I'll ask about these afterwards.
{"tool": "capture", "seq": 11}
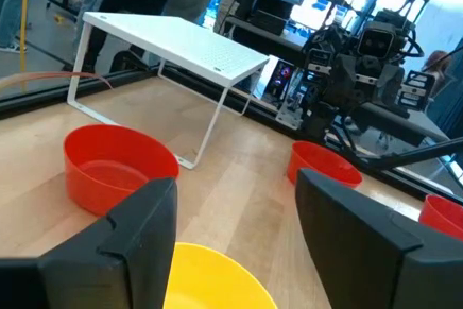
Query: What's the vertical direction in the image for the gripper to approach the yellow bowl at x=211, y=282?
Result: down
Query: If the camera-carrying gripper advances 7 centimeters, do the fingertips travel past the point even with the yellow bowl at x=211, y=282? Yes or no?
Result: no
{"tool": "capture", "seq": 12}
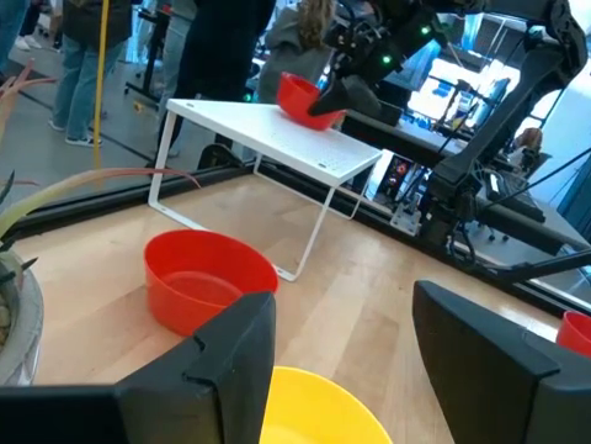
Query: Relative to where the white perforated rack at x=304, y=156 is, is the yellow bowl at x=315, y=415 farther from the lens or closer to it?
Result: closer
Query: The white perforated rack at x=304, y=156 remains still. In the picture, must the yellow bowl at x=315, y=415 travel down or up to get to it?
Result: up
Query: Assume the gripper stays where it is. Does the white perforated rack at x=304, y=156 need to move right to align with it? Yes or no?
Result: yes
